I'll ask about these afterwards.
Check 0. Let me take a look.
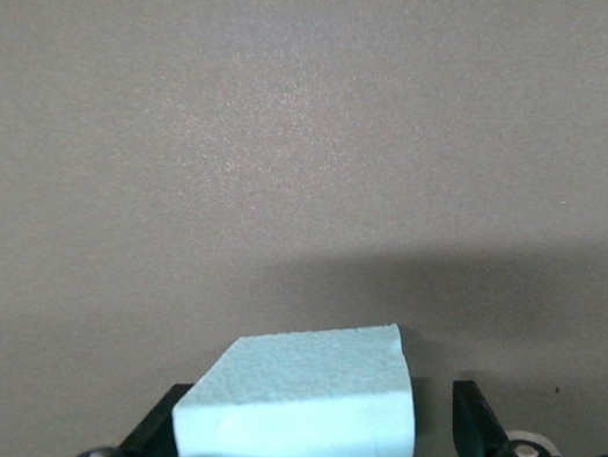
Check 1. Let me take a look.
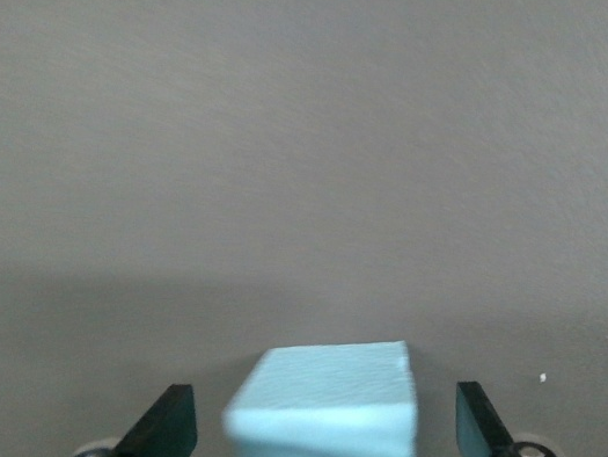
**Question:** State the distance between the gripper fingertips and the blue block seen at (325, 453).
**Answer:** Roughly 29 millimetres

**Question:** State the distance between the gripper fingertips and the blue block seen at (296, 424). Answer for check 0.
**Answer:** Roughly 65 millimetres

